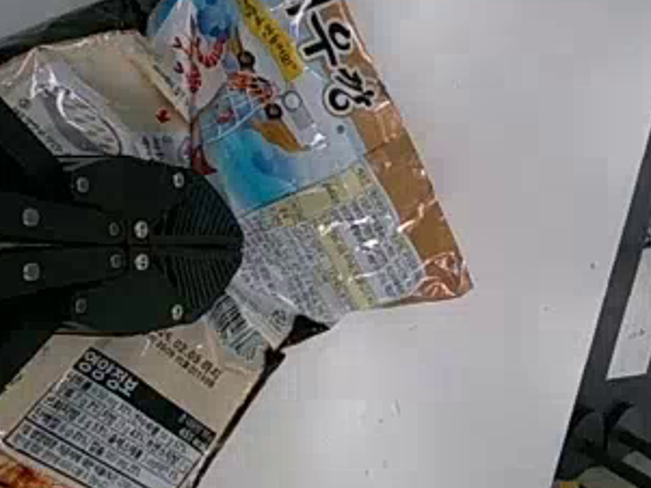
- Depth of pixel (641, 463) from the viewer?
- 6.8 ft
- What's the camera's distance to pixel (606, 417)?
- 6.3 ft
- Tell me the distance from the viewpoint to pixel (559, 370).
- 1.1 ft
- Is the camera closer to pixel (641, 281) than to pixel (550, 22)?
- no
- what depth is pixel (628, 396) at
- 6.5 ft
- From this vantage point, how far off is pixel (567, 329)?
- 1.1 ft
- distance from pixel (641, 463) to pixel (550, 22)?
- 8.4 ft
